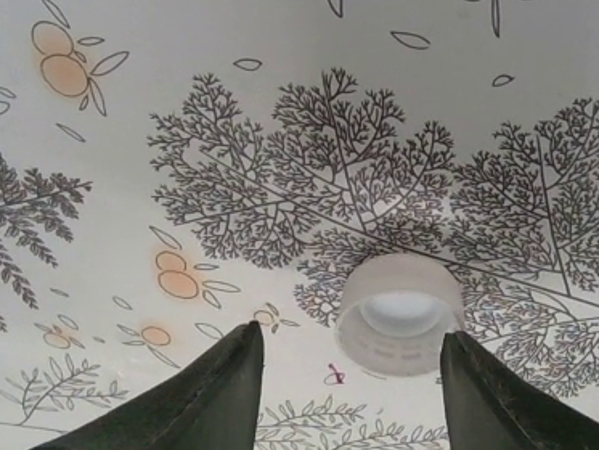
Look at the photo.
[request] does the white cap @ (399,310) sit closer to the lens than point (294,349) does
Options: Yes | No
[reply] Yes
